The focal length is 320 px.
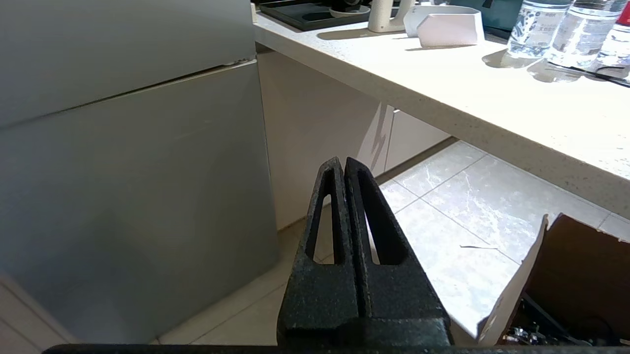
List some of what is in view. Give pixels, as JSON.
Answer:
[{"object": "tiled floor", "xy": [442, 207]}]

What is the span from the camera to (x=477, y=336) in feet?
3.41
